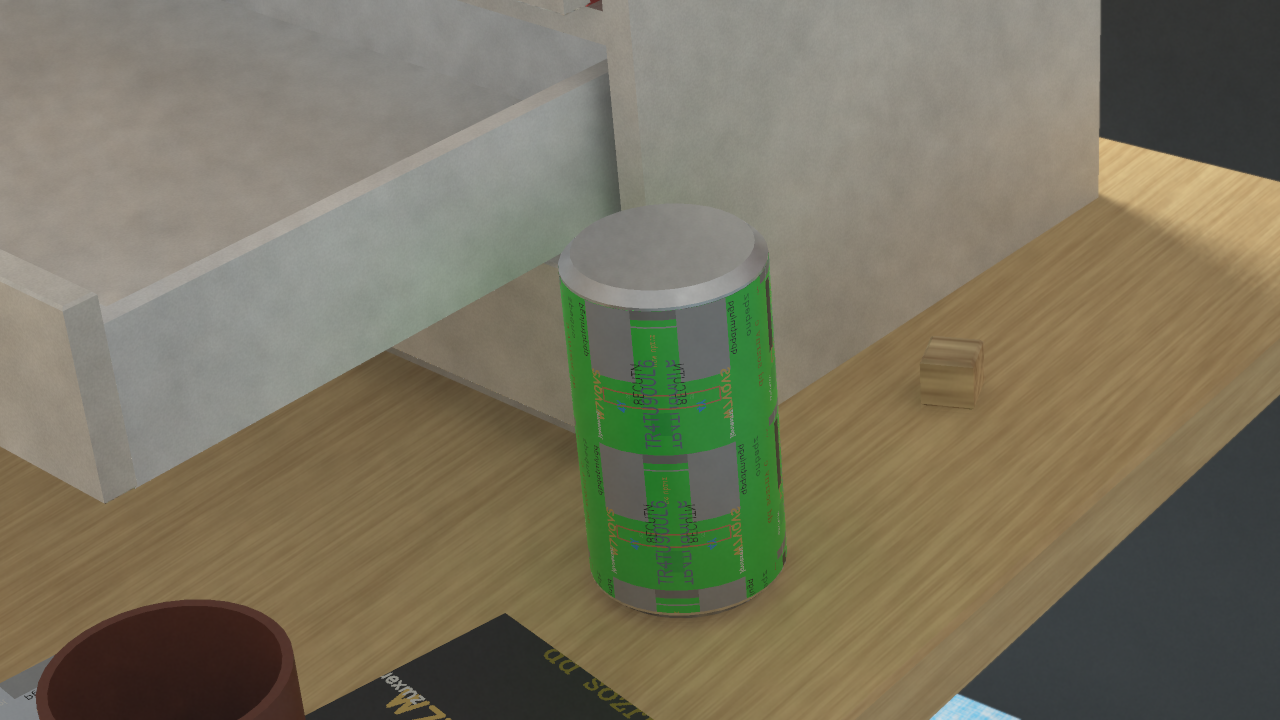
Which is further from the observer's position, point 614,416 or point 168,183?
point 168,183

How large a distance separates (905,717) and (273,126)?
0.34m

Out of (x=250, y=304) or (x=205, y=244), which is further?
(x=205, y=244)

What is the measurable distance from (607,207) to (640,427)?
0.11 meters

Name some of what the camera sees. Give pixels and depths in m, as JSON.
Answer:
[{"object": "can", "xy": [675, 407], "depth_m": 0.801}]

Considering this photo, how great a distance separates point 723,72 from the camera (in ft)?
2.87

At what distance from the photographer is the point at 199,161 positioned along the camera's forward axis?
0.95m

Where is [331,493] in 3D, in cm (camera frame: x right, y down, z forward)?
(-11.0, 4.8, 92.8)

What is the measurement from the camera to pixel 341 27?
1038 millimetres

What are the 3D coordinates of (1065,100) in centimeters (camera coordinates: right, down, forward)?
(17.0, -10.4, 103.9)

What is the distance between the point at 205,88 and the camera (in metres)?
1.01

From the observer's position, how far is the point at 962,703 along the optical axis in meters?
1.83

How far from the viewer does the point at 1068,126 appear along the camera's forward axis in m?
1.05

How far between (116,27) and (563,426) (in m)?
0.28

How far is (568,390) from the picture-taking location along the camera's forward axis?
36.28 inches

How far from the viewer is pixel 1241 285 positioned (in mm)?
1006

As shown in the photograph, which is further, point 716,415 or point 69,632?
point 69,632

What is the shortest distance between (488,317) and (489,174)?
0.11m
